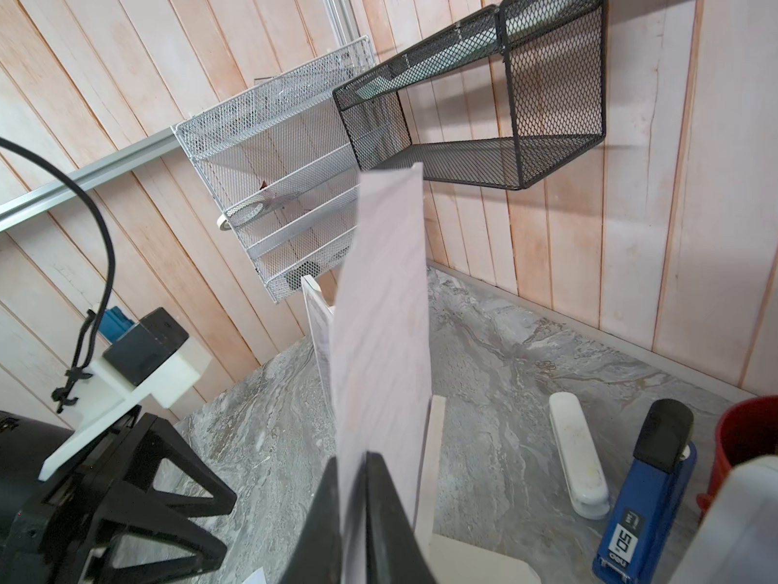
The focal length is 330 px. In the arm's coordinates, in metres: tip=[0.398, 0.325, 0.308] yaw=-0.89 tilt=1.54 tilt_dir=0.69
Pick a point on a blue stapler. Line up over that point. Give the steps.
Blue stapler: pixel (642, 498)
Where the gripper would land: below the picture
Error right in the picture ≈ 0.148 m
Error up in the picture ≈ 0.097 m
Picture right, in the arm's axes = (cos(yaw), sin(yaw)) = (cos(-0.89), sin(-0.89)) = (0.629, -0.777)
Picture up, in the arm's axes = (-sin(yaw), cos(yaw)) = (0.777, 0.629)
Move = error right × picture right + error up × picture up = 0.148 × (0.629, -0.777) + 0.097 × (0.777, 0.629) = (0.168, -0.054) m
Target = tip + move = (0.398, 0.325) + (0.168, -0.054) = (0.566, 0.271) m
Length of the move = √(0.168² + (-0.054)²) = 0.176 m
Lined up already (within 0.02 m)? 0.176 ≥ 0.02, so no
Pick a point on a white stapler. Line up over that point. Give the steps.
White stapler: pixel (576, 455)
Where the gripper would land: below the picture
Error right in the picture ≈ 0.123 m
Error up in the picture ≈ 0.142 m
Picture right, in the arm's axes = (cos(yaw), sin(yaw)) = (cos(-0.89), sin(-0.89)) = (0.629, -0.777)
Picture up, in the arm's axes = (-sin(yaw), cos(yaw)) = (0.777, 0.629)
Move = error right × picture right + error up × picture up = 0.123 × (0.629, -0.777) + 0.142 × (0.777, 0.629) = (0.188, -0.006) m
Target = tip + move = (0.398, 0.325) + (0.188, -0.006) = (0.586, 0.319) m
Length of the move = √(0.188² + (-0.006)²) = 0.188 m
Lined up already (within 0.02 m)? 0.188 ≥ 0.02, so no
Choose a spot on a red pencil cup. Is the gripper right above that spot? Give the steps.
Red pencil cup: pixel (742, 439)
Where the gripper would land: below the picture
Error right in the picture ≈ 0.213 m
Error up in the picture ≈ 0.098 m
Picture right, in the arm's axes = (cos(yaw), sin(yaw)) = (cos(-0.89), sin(-0.89)) = (0.629, -0.777)
Picture up, in the arm's axes = (-sin(yaw), cos(yaw)) = (0.777, 0.629)
Move = error right × picture right + error up × picture up = 0.213 × (0.629, -0.777) + 0.098 × (0.777, 0.629) = (0.210, -0.104) m
Target = tip + move = (0.398, 0.325) + (0.210, -0.104) = (0.608, 0.221) m
Length of the move = √(0.210² + (-0.104)²) = 0.234 m
Lined up (within 0.02 m)? 0.234 ≥ 0.02, so no
